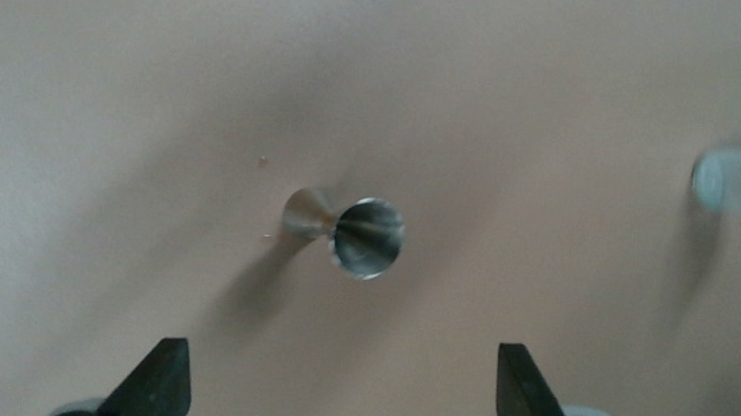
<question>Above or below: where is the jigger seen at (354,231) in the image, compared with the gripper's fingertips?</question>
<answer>above</answer>
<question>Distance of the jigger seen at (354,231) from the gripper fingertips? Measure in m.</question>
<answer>0.161 metres</answer>
